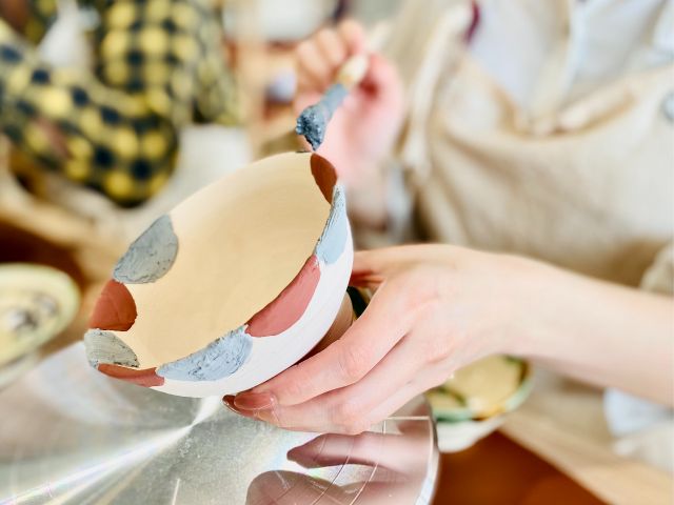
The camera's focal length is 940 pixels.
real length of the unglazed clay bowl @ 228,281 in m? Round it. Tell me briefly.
A ruler laid along the unglazed clay bowl @ 228,281 would read about 0.13 m.
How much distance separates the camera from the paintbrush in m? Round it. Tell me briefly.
Seen from the camera, the paintbrush lies at a depth of 0.45 m.
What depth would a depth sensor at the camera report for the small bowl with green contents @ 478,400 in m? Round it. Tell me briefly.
Measured from the camera, the small bowl with green contents @ 478,400 is 0.50 m away.
